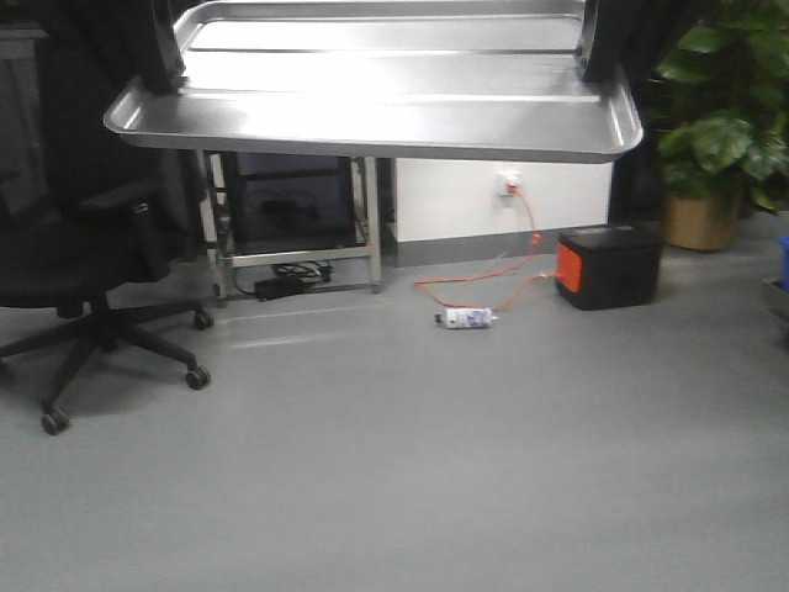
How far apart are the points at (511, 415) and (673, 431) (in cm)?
39.5
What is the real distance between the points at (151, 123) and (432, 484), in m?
1.204
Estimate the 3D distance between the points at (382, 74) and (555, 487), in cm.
121.8
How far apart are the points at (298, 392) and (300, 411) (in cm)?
9.3
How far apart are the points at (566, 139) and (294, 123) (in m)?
0.125
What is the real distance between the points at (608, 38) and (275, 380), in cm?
157.9
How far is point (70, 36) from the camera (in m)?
0.275
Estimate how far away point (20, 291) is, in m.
1.443
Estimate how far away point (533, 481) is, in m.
1.378
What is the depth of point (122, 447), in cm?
150.5
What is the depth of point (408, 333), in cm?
202.1
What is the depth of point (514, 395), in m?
1.662
